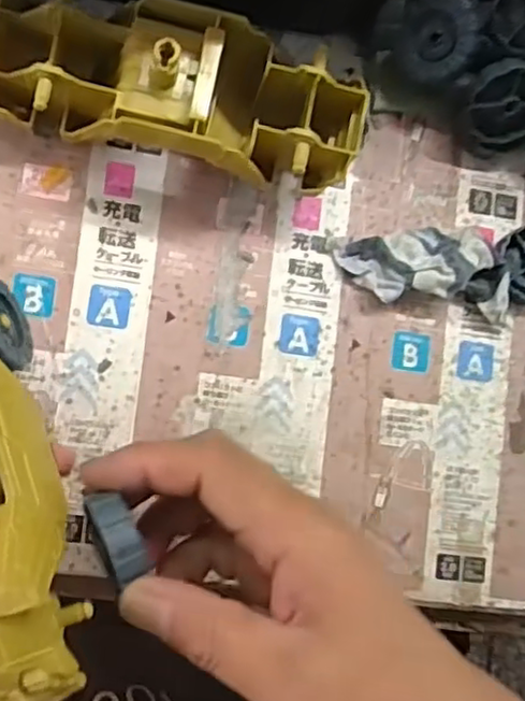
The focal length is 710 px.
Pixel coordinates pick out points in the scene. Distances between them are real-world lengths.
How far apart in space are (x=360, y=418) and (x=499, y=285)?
3.81 inches

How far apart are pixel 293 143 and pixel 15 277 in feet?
0.46

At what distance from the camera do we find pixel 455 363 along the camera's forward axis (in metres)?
0.38

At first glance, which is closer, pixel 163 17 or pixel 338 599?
pixel 338 599

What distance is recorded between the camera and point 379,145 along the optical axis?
382 mm

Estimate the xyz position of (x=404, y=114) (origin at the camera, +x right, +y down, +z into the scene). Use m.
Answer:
(0.072, -0.122, 0.388)

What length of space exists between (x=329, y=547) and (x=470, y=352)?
18.4cm

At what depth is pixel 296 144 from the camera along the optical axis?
0.32 meters

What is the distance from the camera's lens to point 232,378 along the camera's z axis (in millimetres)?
350

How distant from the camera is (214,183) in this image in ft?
1.18

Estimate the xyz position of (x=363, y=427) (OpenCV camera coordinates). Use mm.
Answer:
(50, 39, 364)

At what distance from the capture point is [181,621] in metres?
0.23

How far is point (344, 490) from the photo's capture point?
35.9cm

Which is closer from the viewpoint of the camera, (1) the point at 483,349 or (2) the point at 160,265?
(2) the point at 160,265

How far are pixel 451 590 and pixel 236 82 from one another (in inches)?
10.48

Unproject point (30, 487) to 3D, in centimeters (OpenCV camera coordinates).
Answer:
(-8.0, 4.7, 23.8)

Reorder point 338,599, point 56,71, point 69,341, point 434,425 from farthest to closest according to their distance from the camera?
point 434,425 → point 69,341 → point 56,71 → point 338,599

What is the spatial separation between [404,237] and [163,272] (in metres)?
0.12

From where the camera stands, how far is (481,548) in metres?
0.37

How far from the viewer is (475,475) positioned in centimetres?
37.6

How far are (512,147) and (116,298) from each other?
0.719ft

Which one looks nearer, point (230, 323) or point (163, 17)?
point (163, 17)

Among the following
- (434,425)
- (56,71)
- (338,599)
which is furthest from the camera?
(434,425)
